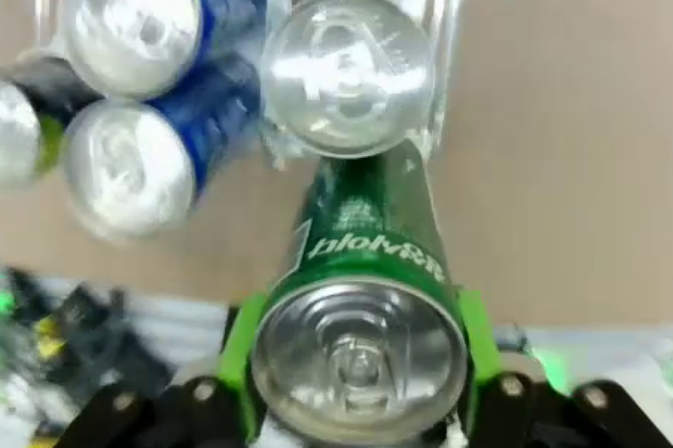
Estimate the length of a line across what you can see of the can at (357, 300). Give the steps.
True size ~ 4.2 cm
Edge pixels: (260, 321), (450, 282)
Size in the image = sqrt((450 - 260)**2 + (321 - 282)**2) = 194 px
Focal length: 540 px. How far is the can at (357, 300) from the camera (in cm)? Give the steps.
Depth = focal length * true size / size in the image = 540 * 4.2 / 194 = 11.7 cm
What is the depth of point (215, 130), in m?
0.197
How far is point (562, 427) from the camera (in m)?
0.091
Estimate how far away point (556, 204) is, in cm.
32.9
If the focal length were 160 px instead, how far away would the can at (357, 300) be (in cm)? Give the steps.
Depth = focal length * true size / size in the image = 160 * 4.2 / 194 = 3.5 cm
